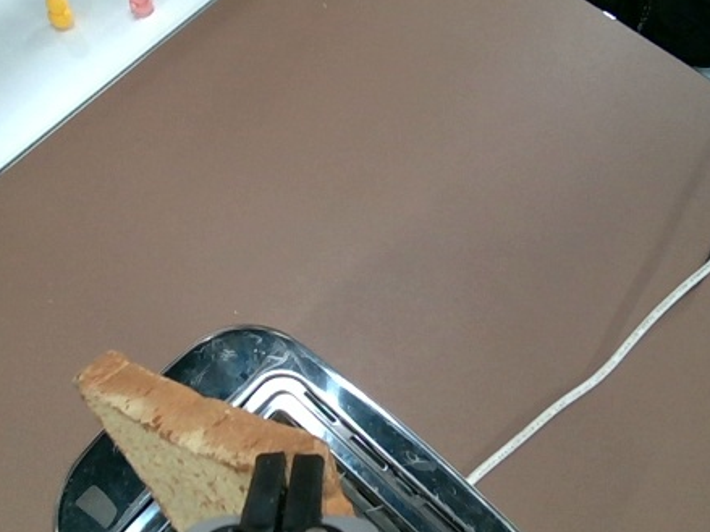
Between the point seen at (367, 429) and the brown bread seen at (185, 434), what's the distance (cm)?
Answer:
About 13.7 cm
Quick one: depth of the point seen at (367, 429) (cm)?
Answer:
About 29.9 cm
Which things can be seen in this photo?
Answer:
A slice of bread, a shiny toaster, a white cord, black gripper fingers, a brown surface, and small yellow and pink objects on a white surface.
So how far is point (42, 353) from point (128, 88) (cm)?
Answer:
About 25.7 cm
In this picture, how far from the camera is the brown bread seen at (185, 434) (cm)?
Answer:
About 17.7 cm
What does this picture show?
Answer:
A robot gripper with a slice of bread at a shiny metal toaster on a brown surface.
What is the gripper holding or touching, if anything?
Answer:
A slice of bread
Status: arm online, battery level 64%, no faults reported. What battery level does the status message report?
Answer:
64%
